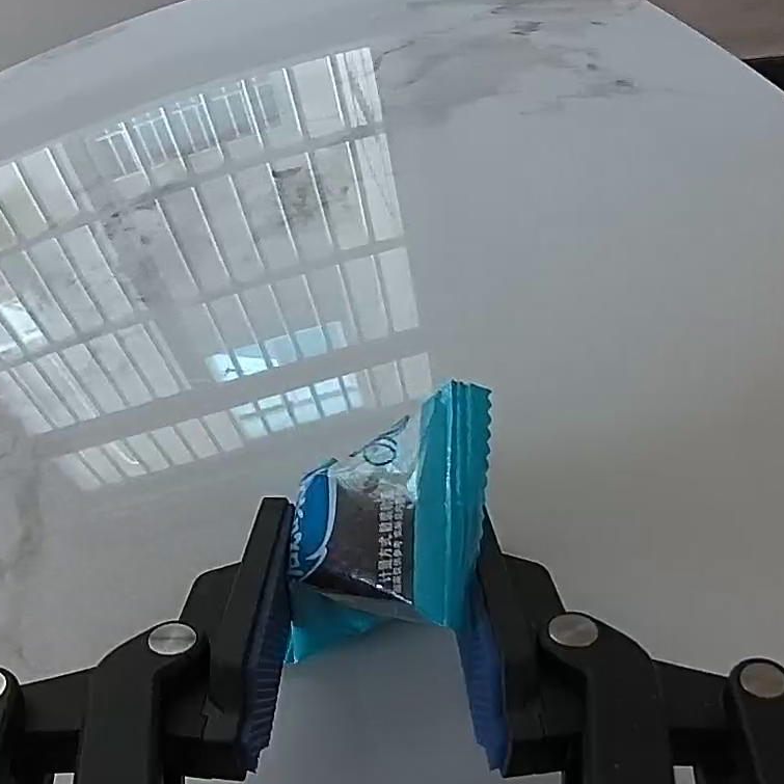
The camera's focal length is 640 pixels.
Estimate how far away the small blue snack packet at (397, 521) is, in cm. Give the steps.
Real size ≈ 3.0 cm
Edge pixels: (294, 518), (481, 525)
Size in the image = √((481 − 294)² + (525 − 518)²) = 187 px
Distance from the camera = focal length × real size ÷ size in the image = 640 × 3.0 ÷ 187 = 10.3 cm
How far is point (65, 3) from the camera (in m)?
0.902
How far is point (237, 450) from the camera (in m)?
0.154
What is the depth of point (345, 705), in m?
0.109
